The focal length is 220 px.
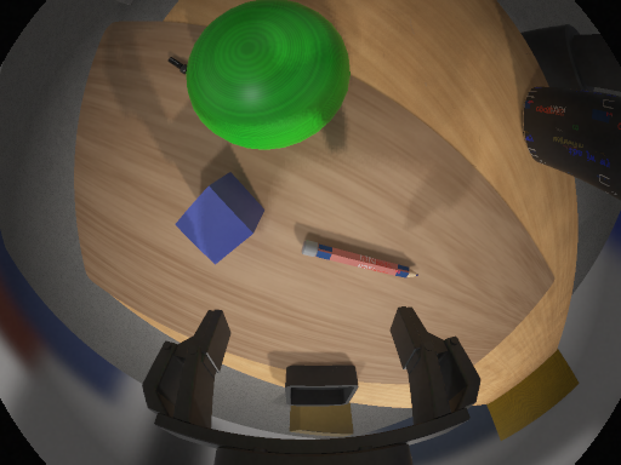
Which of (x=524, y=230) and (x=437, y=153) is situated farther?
(x=524, y=230)

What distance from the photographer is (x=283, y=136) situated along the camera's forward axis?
0.074 m

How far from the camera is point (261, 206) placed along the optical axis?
0.142m

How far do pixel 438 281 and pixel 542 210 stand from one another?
16.0 cm

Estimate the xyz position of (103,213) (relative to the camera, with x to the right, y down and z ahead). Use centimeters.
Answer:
(-19.5, -1.8, 14.1)

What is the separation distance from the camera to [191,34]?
0.085m

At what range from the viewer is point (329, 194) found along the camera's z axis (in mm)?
140

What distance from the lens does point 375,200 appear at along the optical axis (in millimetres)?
142

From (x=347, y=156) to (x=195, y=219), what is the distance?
0.317ft

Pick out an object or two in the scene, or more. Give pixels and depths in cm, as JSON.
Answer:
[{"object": "tray", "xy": [320, 379], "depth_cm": 21.9}, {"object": "pencil", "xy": [355, 259], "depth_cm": 15.2}, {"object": "ball", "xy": [268, 74], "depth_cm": 5.1}, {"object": "bolt", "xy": [178, 64], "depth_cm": 9.1}, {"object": "cube", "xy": [221, 218], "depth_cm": 10.9}]

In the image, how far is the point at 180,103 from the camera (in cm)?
10.8

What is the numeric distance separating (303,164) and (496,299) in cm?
28.3

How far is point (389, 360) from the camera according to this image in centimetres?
24.0

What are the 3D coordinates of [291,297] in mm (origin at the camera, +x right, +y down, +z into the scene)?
(-16, 55, 181)

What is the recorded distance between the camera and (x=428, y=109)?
11.3cm

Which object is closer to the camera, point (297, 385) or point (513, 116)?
point (513, 116)
